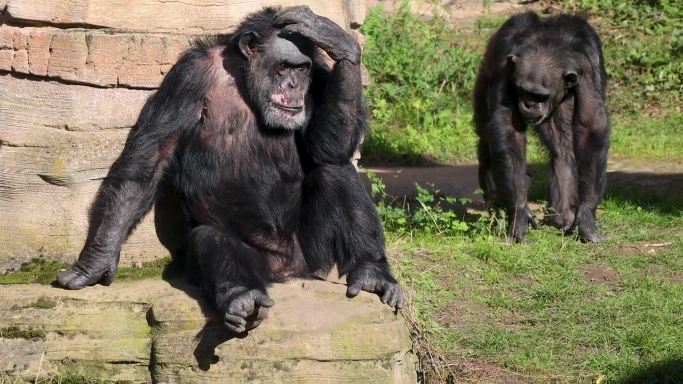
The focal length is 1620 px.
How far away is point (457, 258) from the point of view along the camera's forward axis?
1382 cm

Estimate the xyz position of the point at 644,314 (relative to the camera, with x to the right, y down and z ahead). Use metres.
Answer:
(2.21, 0.90, 11.84)

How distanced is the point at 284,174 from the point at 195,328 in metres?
1.73

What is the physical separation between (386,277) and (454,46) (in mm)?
18776

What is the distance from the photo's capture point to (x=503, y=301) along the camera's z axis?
12.4 m

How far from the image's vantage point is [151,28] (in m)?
10.6

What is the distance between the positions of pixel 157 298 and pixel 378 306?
129 cm

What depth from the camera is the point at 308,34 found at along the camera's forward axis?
9.60 m

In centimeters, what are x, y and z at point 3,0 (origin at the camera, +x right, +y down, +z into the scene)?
(-213, -120, 1022)

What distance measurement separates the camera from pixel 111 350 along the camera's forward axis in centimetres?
919

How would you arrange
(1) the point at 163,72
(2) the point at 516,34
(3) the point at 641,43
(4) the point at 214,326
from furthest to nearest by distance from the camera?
(3) the point at 641,43, (2) the point at 516,34, (1) the point at 163,72, (4) the point at 214,326

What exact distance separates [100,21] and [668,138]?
14.7m

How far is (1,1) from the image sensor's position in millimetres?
10227

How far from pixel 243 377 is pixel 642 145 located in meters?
15.3

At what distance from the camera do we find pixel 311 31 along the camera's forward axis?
9.62 meters

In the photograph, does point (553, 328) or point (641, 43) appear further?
point (641, 43)

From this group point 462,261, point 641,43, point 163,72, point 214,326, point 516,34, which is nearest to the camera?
point 214,326

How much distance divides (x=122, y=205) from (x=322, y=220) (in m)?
1.33

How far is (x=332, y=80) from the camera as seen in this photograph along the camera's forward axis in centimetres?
1014

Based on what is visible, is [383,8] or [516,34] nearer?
[516,34]

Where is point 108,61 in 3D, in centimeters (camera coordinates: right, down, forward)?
(-147, -83, 1028)

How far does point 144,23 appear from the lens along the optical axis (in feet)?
34.7
